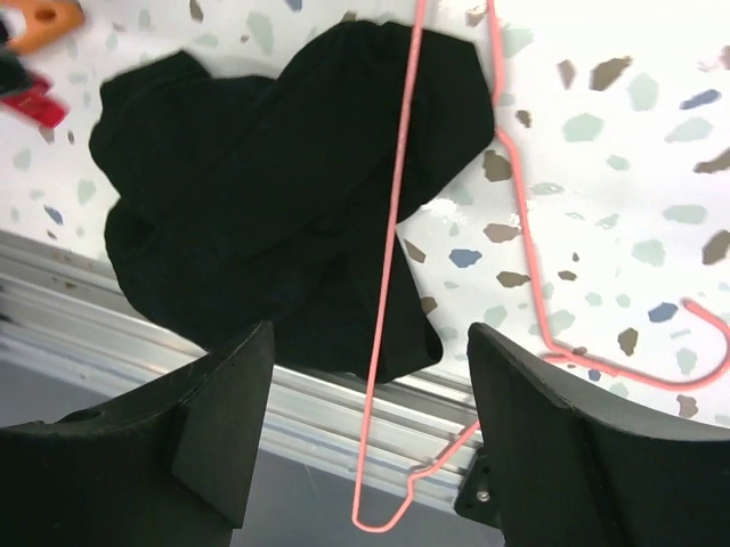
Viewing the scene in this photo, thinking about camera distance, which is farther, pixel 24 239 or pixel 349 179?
pixel 24 239

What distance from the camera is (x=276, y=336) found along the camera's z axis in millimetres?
315

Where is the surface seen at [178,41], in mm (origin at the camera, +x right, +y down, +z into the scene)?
(-113, -138, 256)

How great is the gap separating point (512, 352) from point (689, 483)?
0.064 meters

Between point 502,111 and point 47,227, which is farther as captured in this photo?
point 47,227

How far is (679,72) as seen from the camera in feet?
0.708

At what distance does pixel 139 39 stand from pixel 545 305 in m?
0.291

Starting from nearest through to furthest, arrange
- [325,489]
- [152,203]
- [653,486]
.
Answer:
[653,486], [152,203], [325,489]

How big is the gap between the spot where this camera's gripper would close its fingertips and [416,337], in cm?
14.1

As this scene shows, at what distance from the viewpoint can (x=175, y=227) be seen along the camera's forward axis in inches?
9.82

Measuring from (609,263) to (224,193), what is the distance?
22.4cm

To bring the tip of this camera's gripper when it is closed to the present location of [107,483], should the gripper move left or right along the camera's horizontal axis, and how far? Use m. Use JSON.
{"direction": "left", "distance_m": 0.033}

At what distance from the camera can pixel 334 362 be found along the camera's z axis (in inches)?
12.59

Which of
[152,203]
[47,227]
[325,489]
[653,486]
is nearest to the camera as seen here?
[653,486]

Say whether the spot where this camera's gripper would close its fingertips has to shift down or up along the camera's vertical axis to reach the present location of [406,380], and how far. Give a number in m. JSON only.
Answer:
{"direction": "down", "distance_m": 0.053}

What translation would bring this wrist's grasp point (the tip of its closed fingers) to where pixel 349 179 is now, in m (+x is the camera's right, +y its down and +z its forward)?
(-0.012, -0.074, 0.099)

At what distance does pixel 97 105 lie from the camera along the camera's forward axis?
0.282 m

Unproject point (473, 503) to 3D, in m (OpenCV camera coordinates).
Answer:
(0.076, 0.170, 0.341)

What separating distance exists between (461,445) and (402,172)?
207mm

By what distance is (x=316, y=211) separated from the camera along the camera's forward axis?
0.817 feet

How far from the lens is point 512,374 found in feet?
0.332

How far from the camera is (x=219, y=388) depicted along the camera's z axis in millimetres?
97

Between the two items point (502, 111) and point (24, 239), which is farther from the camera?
point (24, 239)

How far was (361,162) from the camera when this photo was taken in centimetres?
24.4

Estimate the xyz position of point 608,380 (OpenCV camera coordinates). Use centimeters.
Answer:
(15.3, 6.5, 29.1)

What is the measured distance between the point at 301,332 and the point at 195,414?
228 mm

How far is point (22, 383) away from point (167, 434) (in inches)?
17.49
